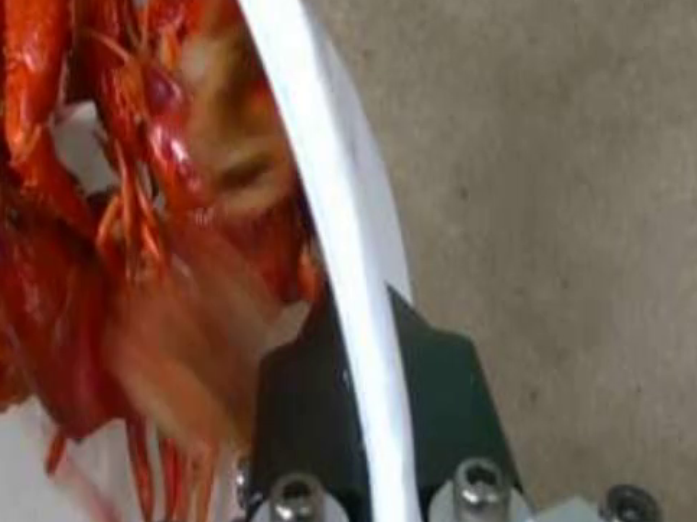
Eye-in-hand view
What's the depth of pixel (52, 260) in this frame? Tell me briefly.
Roughly 6.5 inches from the viewpoint.
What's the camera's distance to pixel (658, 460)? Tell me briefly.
I'd estimate 29.2 inches.
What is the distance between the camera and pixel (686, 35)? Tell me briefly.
Its depth is about 27.7 inches.
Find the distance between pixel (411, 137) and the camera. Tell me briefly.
32.1 inches, roughly.
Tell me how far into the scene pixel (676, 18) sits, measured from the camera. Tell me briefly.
About 27.8 inches.
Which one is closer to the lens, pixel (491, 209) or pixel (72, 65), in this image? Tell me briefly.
Pixel (72, 65), by the look of it.
